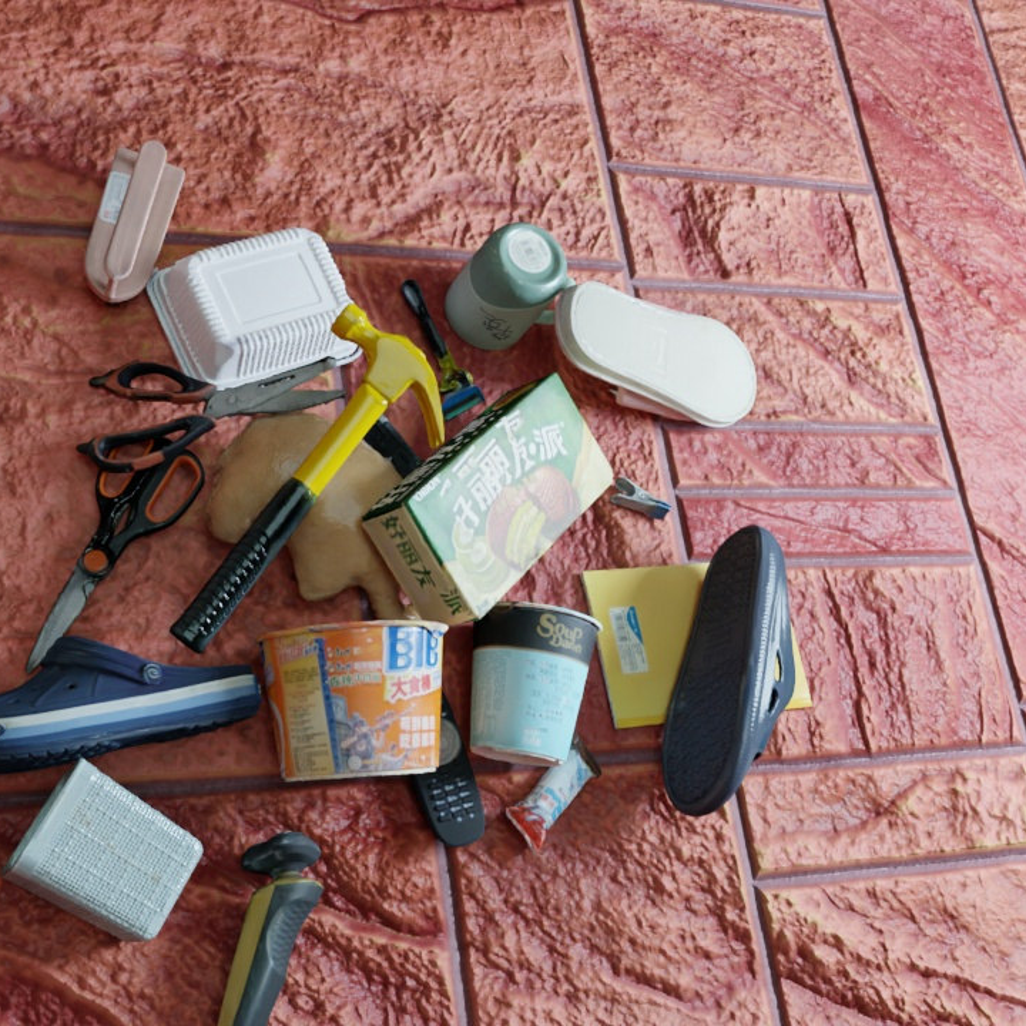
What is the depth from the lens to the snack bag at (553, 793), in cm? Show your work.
Edges: (593, 756), (519, 832)
True size across the view ≈ 8.8 cm
Size in the image = √((593 - 519)² + (832 - 756)²) = 106 px
Focal length ≈ 1310 px
Depth = focal length · true size / size in the image = 1310 · 8.8 / 106 = 108.8 cm
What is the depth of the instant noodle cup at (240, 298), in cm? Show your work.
Edges: (162, 328), (346, 290)
True size across the view ≈ 16.5 cm
Size in the image = √((346 - 162)² + (328 - 290)²) = 188 px
Depth = focal length · true size / size in the image = 1310 · 16.5 / 188 = 115.0 cm
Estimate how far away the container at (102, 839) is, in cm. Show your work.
Edges: (37, 813), (175, 902)
True size across the view ≈ 11.7 cm
Size in the image = √((175 - 37)² + (902 - 813)²) = 164 px
Depth = focal length · true size / size in the image = 1310 · 11.7 / 164 = 93.5 cm
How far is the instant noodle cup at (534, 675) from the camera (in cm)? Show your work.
Edges: (531, 602), (531, 766)
True size across the view ≈ 13.5 cm
Size in the image = 766 - 602 = 164 px
Depth = focal length · true size / size in the image = 1310 · 13.5 / 164 = 107.8 cm
